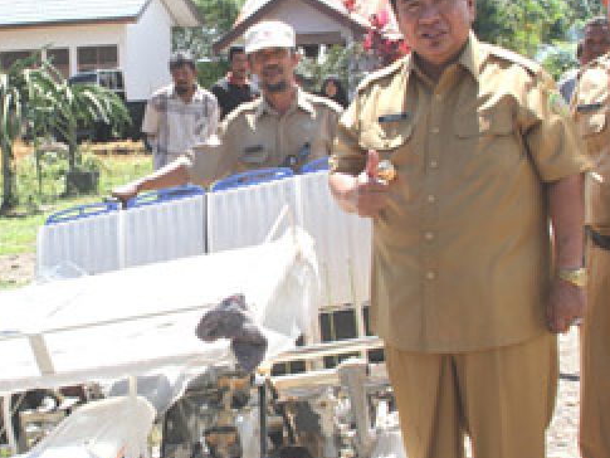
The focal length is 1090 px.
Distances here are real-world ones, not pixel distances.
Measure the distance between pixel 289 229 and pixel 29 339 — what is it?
1397 millimetres

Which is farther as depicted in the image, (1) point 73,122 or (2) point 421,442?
(1) point 73,122

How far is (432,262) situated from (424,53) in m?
0.62

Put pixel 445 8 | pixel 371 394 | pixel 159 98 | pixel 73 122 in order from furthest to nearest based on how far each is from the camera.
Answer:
pixel 73 122
pixel 159 98
pixel 371 394
pixel 445 8

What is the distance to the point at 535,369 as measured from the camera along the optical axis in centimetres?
335

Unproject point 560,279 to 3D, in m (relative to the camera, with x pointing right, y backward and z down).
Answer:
(0.73, -3.28, 0.15)

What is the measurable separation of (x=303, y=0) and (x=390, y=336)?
93.3 feet

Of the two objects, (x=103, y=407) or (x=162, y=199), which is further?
(x=162, y=199)

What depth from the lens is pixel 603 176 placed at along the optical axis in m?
3.69

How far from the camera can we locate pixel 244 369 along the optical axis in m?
2.81

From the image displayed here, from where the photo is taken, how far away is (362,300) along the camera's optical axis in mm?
5026

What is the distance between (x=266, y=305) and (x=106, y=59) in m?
30.0

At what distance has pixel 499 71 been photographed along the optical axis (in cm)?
332

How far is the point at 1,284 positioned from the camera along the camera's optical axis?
28.4 feet

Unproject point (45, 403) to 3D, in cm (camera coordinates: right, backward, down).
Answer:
(-101, -415, 68)

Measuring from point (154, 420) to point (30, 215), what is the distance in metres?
11.5

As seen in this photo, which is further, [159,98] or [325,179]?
[159,98]

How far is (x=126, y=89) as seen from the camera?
3181cm

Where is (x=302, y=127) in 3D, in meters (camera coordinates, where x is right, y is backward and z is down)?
(-0.02, -5.42, -0.50)

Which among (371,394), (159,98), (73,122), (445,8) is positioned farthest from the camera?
(73,122)

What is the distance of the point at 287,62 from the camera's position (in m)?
5.09

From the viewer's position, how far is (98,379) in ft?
9.17

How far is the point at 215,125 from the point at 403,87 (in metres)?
5.74
